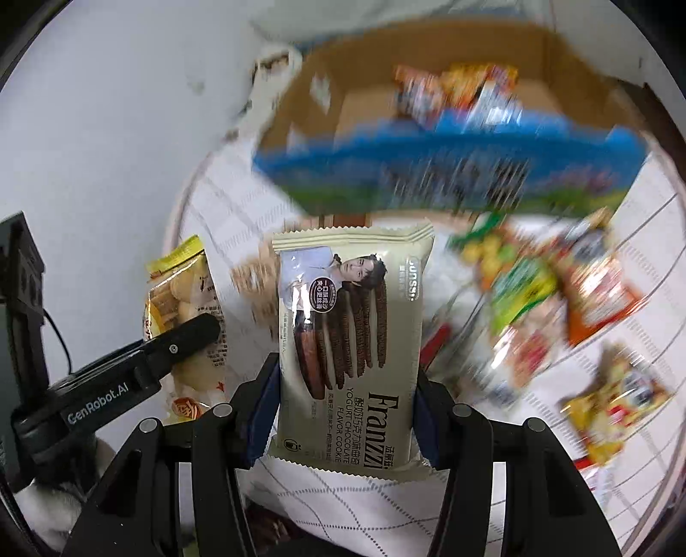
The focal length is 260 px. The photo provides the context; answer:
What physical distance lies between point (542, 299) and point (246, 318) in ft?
1.209

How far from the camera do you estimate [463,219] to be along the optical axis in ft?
0.849

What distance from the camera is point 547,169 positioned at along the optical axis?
5.61 inches

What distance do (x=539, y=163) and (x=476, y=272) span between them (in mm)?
129

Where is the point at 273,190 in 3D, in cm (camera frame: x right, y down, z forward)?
(-10.5, -15.3, 37.6)

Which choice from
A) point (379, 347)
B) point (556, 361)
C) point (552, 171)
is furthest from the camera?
point (556, 361)

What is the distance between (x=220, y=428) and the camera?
6.6 centimetres

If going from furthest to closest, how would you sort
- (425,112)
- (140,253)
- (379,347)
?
(140,253) → (425,112) → (379,347)

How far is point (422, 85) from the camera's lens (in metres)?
0.296

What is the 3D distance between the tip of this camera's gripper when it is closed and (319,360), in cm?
3.5

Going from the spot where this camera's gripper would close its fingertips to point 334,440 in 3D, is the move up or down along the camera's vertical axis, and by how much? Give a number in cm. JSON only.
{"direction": "down", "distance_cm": 2.3}

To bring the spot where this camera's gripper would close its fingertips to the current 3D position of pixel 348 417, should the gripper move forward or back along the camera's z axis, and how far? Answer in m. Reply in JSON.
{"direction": "back", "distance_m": 0.035}

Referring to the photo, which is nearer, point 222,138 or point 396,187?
point 396,187

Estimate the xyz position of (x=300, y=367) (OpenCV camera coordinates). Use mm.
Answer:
(-16, 30, 99)

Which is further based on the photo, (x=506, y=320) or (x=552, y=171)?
(x=506, y=320)

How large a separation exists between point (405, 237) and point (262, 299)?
0.290 m

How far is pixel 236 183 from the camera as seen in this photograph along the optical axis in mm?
422

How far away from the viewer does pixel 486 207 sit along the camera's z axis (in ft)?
0.750

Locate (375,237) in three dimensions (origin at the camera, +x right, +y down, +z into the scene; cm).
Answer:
(1.2, -2.0, 9.6)

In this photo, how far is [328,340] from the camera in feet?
0.318

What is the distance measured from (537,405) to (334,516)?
0.977 ft

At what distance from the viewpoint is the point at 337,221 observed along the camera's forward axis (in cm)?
32.2

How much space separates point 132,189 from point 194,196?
1.876 ft

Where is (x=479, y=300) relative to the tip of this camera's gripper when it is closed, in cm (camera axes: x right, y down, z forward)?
(13.4, -2.7, 10.7)

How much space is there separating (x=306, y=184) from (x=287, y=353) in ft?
0.629

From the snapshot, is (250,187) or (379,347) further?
(250,187)

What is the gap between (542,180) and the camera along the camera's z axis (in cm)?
15.8
